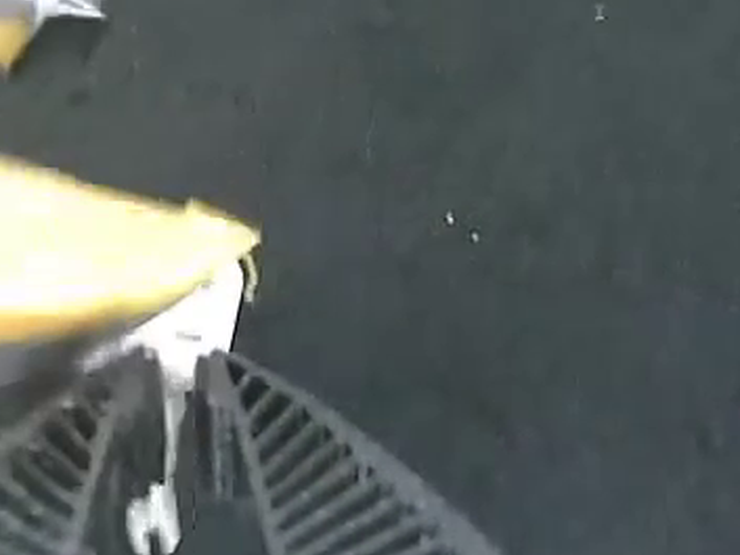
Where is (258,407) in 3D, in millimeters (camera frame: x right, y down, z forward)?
(-13, 16, 115)

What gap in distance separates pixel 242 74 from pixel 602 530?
0.498 ft

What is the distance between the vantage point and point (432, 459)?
0.809 feet

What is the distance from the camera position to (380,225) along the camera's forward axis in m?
0.258

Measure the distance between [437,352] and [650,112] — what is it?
0.103m

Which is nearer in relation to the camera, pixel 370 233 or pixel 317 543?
pixel 317 543

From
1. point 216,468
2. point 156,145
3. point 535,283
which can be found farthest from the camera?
point 535,283

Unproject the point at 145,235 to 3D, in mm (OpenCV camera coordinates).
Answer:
(-29, -5, 122)

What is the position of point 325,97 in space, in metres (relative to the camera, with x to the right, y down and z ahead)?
(-0.012, -0.050, 0.262)

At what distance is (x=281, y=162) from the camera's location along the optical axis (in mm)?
253

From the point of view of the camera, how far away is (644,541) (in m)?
0.260

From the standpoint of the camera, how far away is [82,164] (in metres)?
0.235

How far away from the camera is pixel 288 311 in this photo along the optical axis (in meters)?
0.244

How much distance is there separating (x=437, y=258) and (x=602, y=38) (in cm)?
9.2

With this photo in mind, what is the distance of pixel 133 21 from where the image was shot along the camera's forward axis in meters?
0.249

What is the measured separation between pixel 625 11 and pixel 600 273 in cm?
8.5

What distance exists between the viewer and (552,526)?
0.252 m

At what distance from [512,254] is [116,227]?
165mm

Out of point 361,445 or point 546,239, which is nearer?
point 361,445

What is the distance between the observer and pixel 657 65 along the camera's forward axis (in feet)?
0.984

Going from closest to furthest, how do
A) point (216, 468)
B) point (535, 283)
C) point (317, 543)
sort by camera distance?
point (317, 543) < point (216, 468) < point (535, 283)

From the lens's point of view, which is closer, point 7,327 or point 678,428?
point 7,327

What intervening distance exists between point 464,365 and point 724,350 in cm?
7.8
